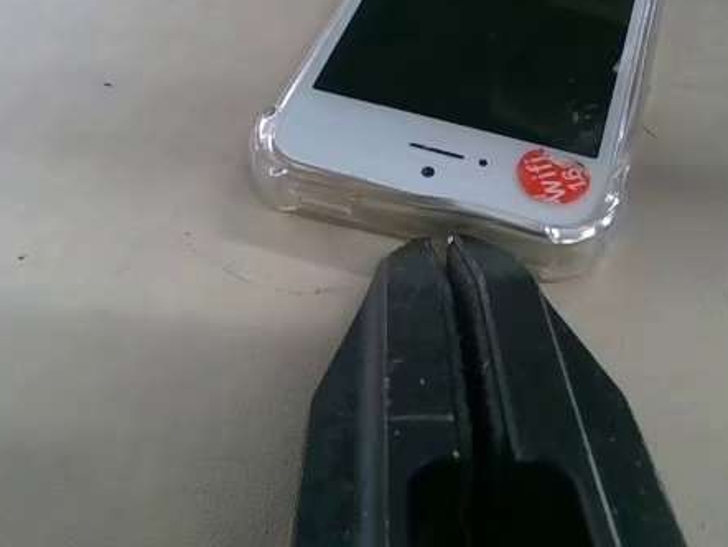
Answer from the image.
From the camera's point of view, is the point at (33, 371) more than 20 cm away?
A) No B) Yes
A)
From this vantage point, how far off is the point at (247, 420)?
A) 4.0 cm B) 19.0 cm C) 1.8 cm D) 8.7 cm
D)
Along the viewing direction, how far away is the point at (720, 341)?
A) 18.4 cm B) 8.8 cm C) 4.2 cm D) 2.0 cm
B)
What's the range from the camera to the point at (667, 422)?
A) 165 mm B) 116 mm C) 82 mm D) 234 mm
C)
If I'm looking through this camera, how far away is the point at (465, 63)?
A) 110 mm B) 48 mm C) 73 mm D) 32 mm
A)
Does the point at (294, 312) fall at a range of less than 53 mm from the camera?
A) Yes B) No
B)
